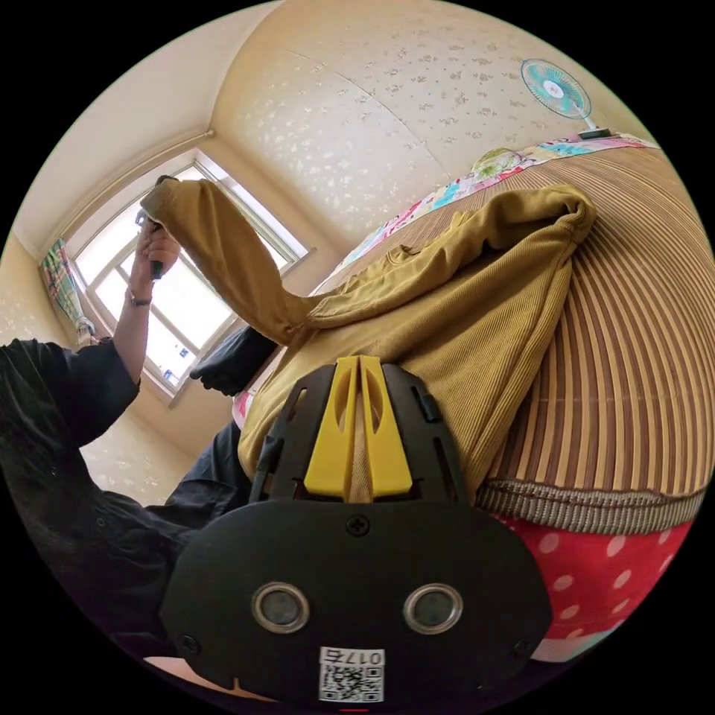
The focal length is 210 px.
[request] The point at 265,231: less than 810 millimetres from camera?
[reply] no
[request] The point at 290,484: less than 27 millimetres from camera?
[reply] no
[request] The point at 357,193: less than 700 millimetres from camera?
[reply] no
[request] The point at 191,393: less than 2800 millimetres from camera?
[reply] yes
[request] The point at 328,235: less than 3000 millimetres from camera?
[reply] yes
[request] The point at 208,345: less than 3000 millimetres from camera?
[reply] yes
